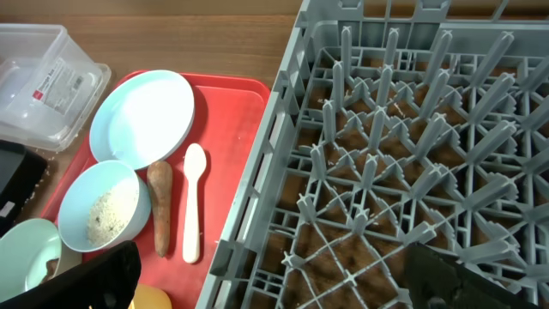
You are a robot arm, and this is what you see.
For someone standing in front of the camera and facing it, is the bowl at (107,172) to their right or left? right
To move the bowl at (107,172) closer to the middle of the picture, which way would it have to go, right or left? right
